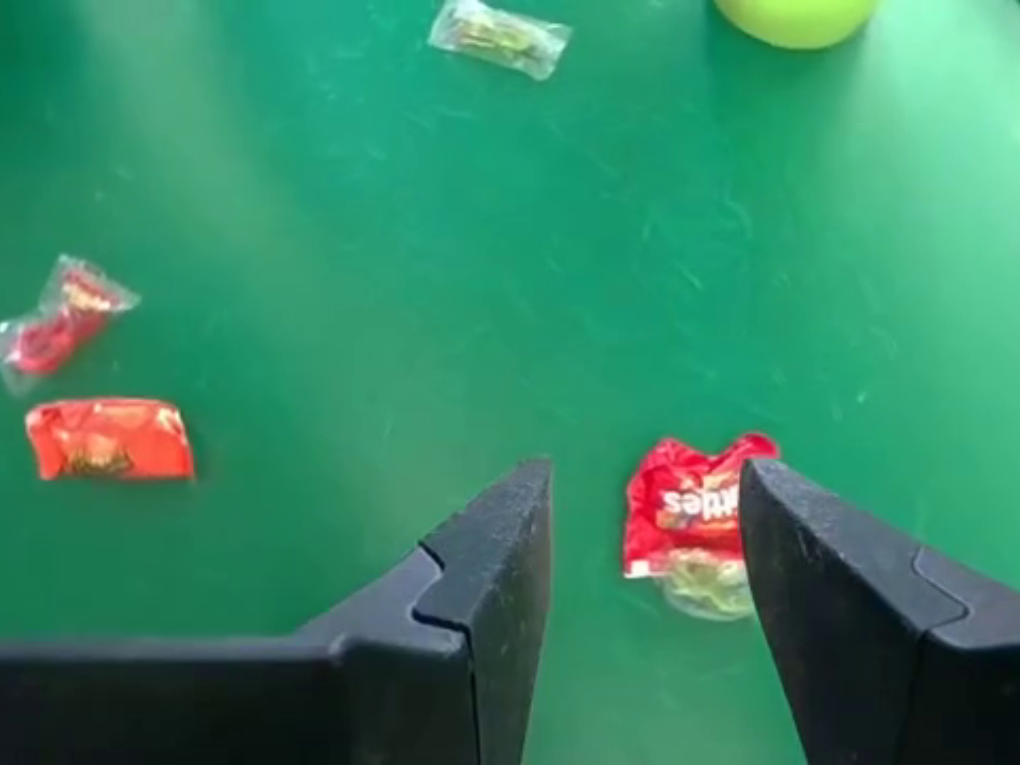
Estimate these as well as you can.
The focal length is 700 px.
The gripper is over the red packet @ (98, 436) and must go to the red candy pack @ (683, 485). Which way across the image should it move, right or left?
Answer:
Right.
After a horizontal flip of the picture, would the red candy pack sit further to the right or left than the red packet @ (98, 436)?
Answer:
Left.
